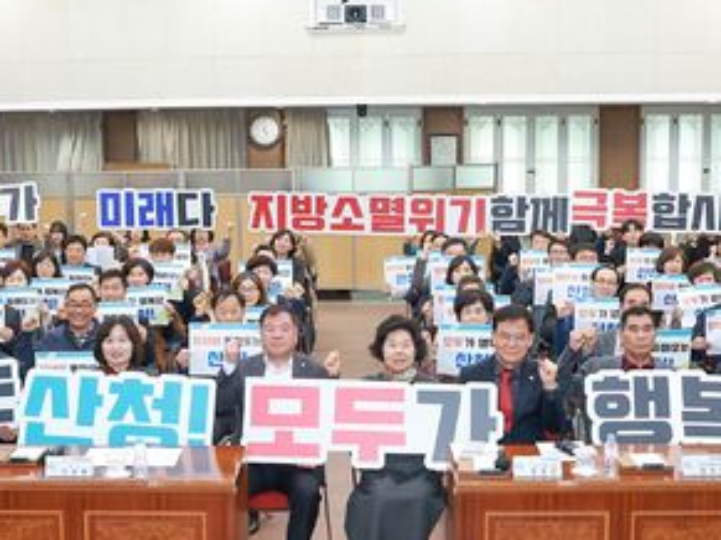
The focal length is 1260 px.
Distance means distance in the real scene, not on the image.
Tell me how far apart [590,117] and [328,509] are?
43.1 ft

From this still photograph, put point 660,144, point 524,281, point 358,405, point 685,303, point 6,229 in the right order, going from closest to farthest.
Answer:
point 358,405
point 685,303
point 524,281
point 6,229
point 660,144

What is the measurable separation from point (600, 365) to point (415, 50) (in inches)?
389

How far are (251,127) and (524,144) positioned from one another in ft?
13.5

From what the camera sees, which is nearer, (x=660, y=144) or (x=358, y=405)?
(x=358, y=405)

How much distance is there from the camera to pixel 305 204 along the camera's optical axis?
1225 centimetres

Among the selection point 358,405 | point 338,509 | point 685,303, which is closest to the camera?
point 358,405

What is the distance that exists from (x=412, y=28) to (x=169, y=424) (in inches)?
433

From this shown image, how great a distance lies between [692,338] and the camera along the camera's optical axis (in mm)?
8127

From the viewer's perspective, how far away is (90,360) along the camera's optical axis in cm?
664

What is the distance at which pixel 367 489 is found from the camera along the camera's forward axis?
5.60m

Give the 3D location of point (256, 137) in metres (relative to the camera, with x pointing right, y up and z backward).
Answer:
(-1.50, 1.90, -18.08)

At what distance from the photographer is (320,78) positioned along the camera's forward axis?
52.7 feet

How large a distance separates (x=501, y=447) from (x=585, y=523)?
73 cm

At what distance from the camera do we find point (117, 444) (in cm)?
567

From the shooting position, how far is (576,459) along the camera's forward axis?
5366 millimetres

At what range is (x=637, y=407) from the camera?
5.86 meters

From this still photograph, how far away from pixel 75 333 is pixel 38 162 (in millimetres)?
11138

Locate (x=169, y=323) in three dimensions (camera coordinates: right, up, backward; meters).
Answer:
(-1.43, -0.40, -9.35)

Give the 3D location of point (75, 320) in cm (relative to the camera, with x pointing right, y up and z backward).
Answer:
(-172, -31, -751)

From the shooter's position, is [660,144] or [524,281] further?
[660,144]

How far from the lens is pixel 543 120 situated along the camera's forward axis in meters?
18.9

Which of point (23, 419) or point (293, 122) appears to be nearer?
point (23, 419)
